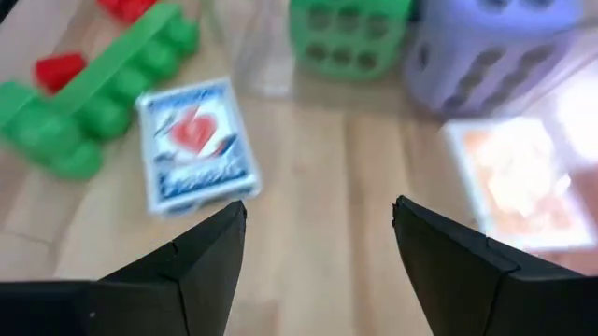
Nearer to the end effector: the green brick at (140, 60) or the green dotted die at (348, 32)? Answer: That would be the green dotted die.
